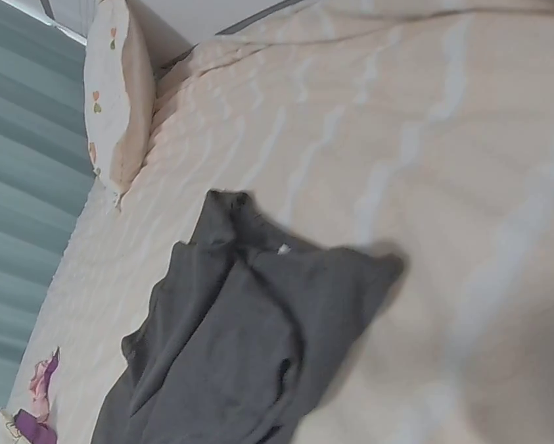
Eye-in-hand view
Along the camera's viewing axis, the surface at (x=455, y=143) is 16.4 centimeters out.
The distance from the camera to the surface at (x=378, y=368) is 13.6 centimeters.
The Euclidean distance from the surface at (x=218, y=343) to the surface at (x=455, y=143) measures 18.1 centimeters.
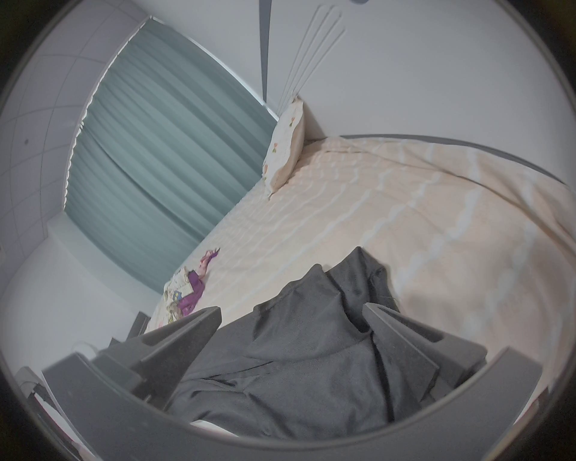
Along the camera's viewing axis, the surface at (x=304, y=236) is 31.0 centimeters out.
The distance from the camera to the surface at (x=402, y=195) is 19.7 centimeters.
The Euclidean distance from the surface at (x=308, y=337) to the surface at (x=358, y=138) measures 48.6 centimeters.
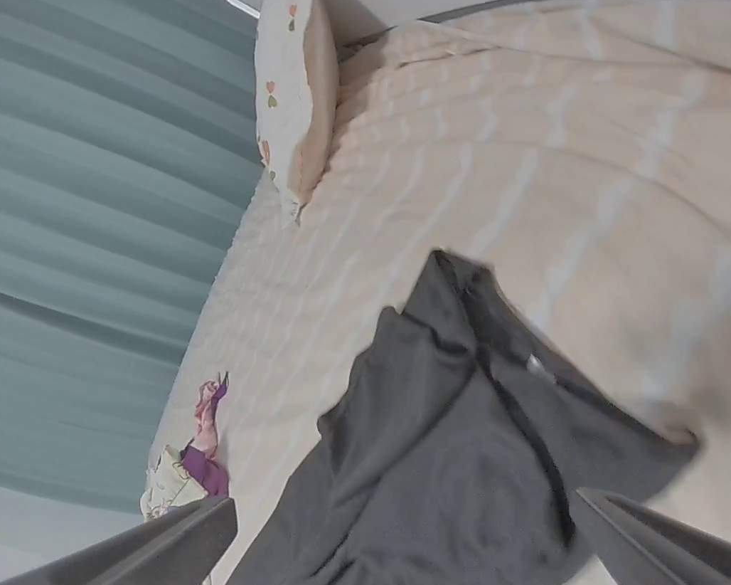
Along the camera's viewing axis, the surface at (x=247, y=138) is 147.9 centimeters out.
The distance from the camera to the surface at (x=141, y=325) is 168.9 centimeters.
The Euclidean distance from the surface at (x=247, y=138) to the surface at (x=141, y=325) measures 103.5 centimeters.
